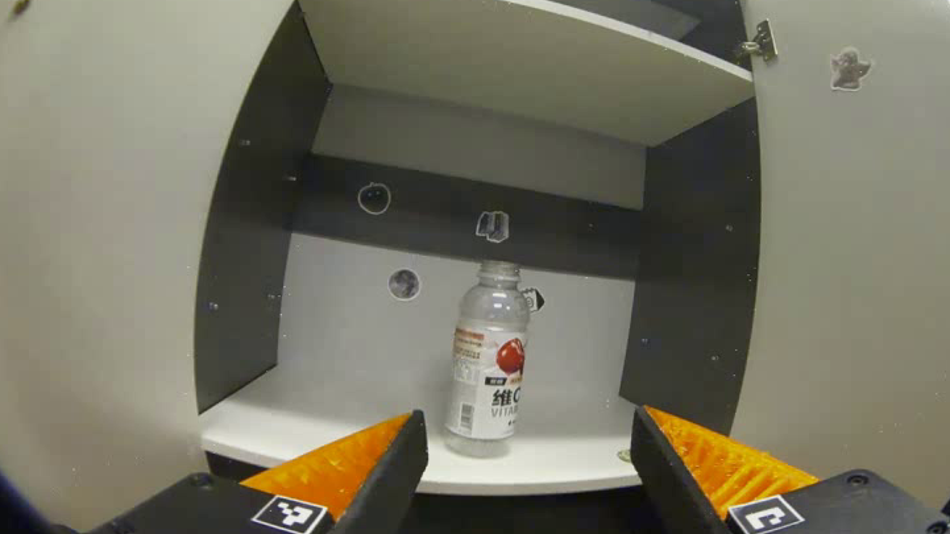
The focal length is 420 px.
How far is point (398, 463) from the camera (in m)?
0.113
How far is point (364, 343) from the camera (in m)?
0.505
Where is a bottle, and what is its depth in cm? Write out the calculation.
Pixel: (490, 357)
Edges: (452, 353), (525, 362)
Span in the image = sqrt((525 - 452)**2 + (362 - 353)**2) = 74 px
Real span ~ 6.1 cm
Depth = focal length * real span / span in the image = 420 * 6.1 / 74 = 34.6 cm
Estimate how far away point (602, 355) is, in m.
0.592
